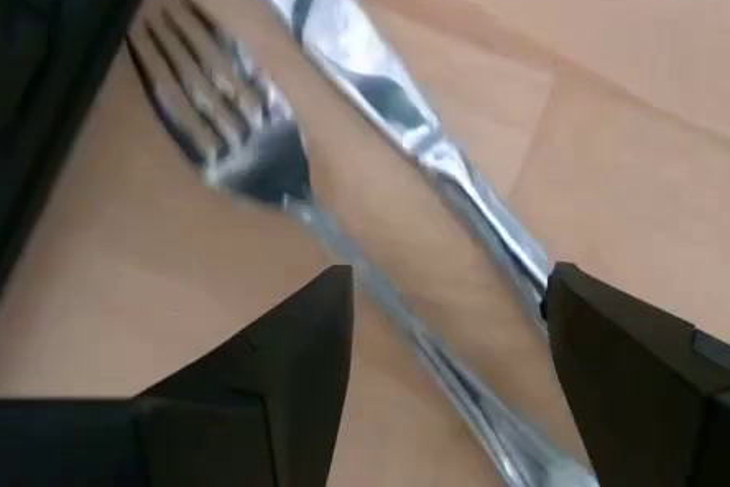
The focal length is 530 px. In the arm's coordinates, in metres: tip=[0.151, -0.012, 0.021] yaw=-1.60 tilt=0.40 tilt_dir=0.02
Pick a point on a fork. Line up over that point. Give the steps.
Fork: pixel (240, 143)
Going straight down, the gripper lands at: (433, 273)
Offset right in the picture ≈ -0.055 m
Offset up in the picture ≈ 0.036 m
Picture right, in the arm's axes = (cos(yaw), sin(yaw)) = (cos(-1.60), sin(-1.60)) = (-0.029, -1.000)
Picture up, in the arm's axes = (-sin(yaw), cos(yaw)) = (1.000, -0.029)
Move = offset right · picture right + offset up · picture up = -0.055 · (-0.029, -1.000) + 0.036 · (1.000, -0.029) = (0.038, 0.054) m
New position = tip + move = (0.151, -0.012) + (0.038, 0.054) = (0.189, 0.042) m
Length of the move = √(0.038² + 0.054²) = 0.066 m
Lined up before moving (within 0.02 m)? 0.066 ≥ 0.02, so no
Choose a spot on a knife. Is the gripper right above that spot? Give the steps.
Knife: pixel (375, 84)
Going straight down, the gripper lands at: (433, 273)
Offset right in the picture ≈ -0.017 m
Offset up in the picture ≈ 0.054 m
Picture right, in the arm's axes = (cos(yaw), sin(yaw)) = (cos(-1.60), sin(-1.60)) = (-0.029, -1.000)
Picture up, in the arm's axes = (-sin(yaw), cos(yaw)) = (1.000, -0.029)
Move = offset right · picture right + offset up · picture up = -0.017 · (-0.029, -1.000) + 0.054 · (1.000, -0.029) = (0.054, 0.015) m
New position = tip + move = (0.151, -0.012) + (0.054, 0.015) = (0.205, 0.003) m
Length of the move = √(0.054² + 0.015²) = 0.056 m
Lined up (within 0.02 m)? 0.056 ≥ 0.02, so no
